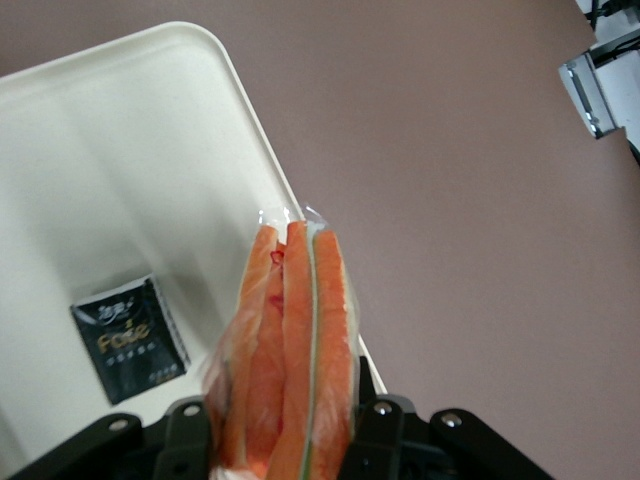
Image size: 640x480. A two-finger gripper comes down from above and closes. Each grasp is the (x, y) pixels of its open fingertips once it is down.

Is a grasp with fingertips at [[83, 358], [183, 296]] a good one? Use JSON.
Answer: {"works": true}

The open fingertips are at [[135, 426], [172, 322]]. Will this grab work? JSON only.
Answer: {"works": false, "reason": "finger_hits_object"}

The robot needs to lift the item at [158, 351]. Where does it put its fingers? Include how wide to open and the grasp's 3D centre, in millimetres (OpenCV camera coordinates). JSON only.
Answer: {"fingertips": [[83, 356], [190, 313]], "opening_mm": 76, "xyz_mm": [-133, 67, 273]}

